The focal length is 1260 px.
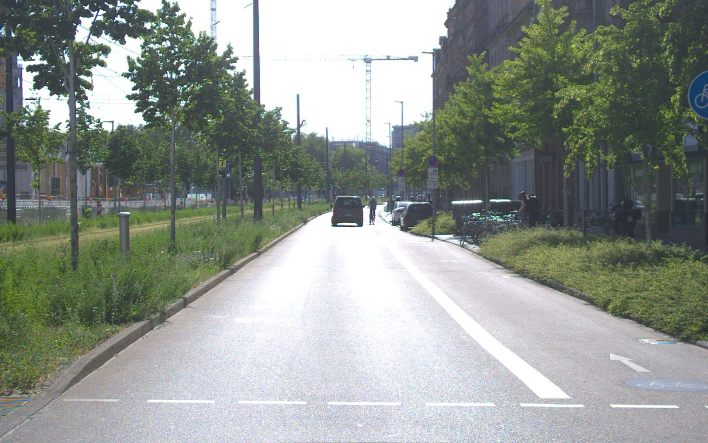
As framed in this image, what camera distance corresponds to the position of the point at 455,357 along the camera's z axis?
41.3 ft

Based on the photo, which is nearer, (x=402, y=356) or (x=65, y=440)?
(x=65, y=440)

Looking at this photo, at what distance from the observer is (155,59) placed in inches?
1052

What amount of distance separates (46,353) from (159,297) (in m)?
4.09

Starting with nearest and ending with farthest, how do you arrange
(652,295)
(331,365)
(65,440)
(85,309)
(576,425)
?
(65,440) → (576,425) → (331,365) → (85,309) → (652,295)

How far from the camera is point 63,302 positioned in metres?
14.8

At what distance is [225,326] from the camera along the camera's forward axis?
15290 mm

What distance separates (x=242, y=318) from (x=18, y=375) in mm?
6271

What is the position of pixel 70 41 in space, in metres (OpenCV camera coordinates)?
(-3.79, -2.35, 17.05)

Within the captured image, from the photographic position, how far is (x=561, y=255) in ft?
87.5

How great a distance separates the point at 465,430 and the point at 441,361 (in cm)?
379

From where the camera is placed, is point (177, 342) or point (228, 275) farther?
point (228, 275)

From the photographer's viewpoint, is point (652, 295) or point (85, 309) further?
point (652, 295)

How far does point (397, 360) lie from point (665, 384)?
2597 millimetres

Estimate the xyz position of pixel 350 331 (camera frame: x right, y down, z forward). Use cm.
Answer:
(-2, 136, 1513)

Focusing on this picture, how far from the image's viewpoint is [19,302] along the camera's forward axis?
42.6ft

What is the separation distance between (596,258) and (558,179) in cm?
4456

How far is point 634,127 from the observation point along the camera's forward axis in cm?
2632

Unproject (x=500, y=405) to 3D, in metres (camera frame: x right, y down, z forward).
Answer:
(1.15, 1.45, 9.78)

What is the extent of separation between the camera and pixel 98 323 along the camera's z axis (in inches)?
550

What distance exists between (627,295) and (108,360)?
9690 mm

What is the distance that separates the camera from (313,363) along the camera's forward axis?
12.0 metres

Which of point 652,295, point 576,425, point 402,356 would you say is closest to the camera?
point 576,425
